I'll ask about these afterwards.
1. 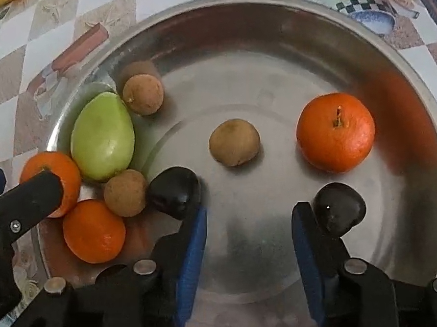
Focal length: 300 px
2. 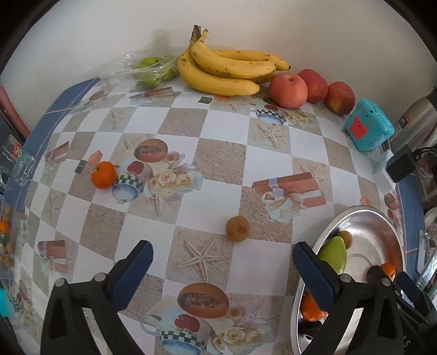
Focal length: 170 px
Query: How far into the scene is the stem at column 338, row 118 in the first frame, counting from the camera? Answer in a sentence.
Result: Relative to the camera, the stem at column 338, row 118 in the first frame sits at a depth of 13.5 centimetres.
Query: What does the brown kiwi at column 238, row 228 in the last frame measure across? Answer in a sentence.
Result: To fit around the brown kiwi at column 238, row 228 in the last frame, the fingers should spread 2.4 centimetres.
